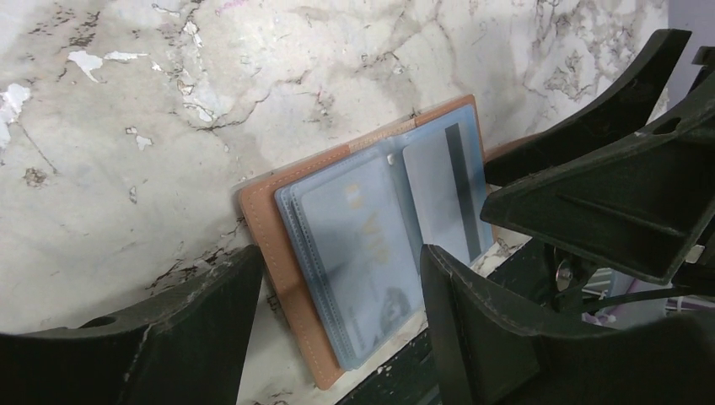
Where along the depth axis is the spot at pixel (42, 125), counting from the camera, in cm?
10.8 centimeters from the camera.
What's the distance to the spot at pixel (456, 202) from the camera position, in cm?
Approximately 21.5 centimeters.
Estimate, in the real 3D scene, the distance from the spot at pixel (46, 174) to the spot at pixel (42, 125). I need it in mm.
I get 15 millimeters.
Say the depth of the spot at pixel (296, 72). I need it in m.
The camera is 0.156 meters from the spot at pixel (296, 72).
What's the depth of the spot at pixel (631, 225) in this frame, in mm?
Its depth is about 161 millimeters.
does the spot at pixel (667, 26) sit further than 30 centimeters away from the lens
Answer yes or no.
yes
